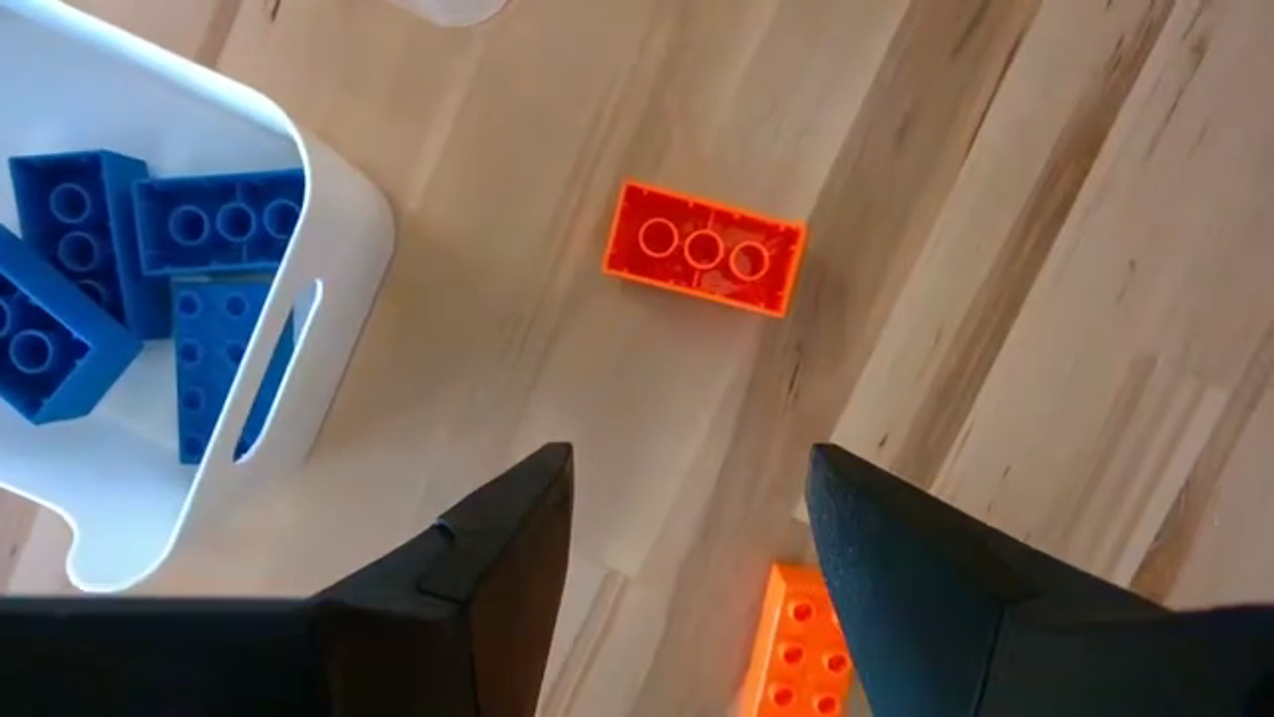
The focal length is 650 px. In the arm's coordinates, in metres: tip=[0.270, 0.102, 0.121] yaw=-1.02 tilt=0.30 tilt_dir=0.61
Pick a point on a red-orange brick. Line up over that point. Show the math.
Red-orange brick: at (705, 251)
Going straight down, the gripper lands at: (676, 399)
Gap right in the image ≈ 0.009 m
Gap up in the image ≈ 0.053 m
Image right, in the arm's axes = (cos(yaw), sin(yaw)) = (cos(-1.02), sin(-1.02)) = (0.523, -0.852)
Image up, in the arm's axes = (-sin(yaw), cos(yaw)) = (0.852, 0.523)
Move = gap right × image right + gap up × image up = 0.009 × (0.523, -0.852) + 0.053 × (0.852, 0.523) = (0.050, 0.020) m
New position = tip + move = (0.270, 0.102) + (0.050, 0.020) = (0.320, 0.122) m
Distance to move = √(0.050² + 0.020²) = 0.054 m
Lined up before the move (within 0.02 m)? 0.054 ≥ 0.02, so no
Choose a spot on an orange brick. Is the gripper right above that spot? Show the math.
Orange brick: at (809, 628)
Going straight down, the gripper lands at: (676, 399)
Gap right in the image ≈ 0.047 m
Gap up in the image ≈ -0.080 m
Image right, in the arm's axes = (cos(yaw), sin(yaw)) = (cos(-1.02), sin(-1.02)) = (0.523, -0.852)
Image up, in the arm's axes = (-sin(yaw), cos(yaw)) = (0.852, 0.523)
Move = gap right × image right + gap up × image up = 0.047 × (0.523, -0.852) + (-0.080) × (0.852, 0.523) = (-0.044, -0.082) m
New position = tip + move = (0.270, 0.102) + (-0.044, -0.082) = (0.226, 0.020) m
Distance to move = √((-0.044)² + (-0.082)²) = 0.093 m
Lined up (within 0.02 m)? 0.093 ≥ 0.02, so no
